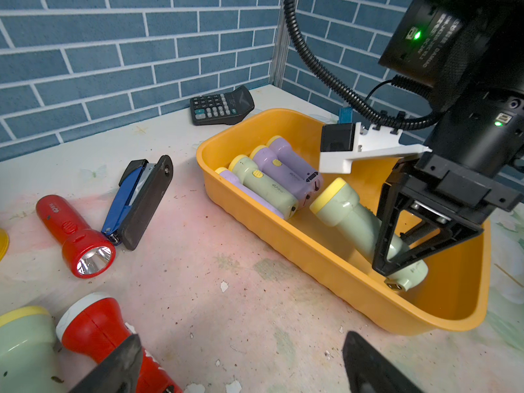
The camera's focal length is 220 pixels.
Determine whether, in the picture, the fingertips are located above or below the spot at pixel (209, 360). above
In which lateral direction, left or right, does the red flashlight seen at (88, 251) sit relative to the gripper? left
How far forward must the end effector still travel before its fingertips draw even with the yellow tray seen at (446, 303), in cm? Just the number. 10.2
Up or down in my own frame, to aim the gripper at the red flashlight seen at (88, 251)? down
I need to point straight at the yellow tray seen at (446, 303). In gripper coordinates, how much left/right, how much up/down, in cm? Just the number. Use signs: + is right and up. (+21.5, -9.8)
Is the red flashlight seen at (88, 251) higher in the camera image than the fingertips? yes
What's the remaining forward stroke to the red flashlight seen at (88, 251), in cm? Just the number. 12.7
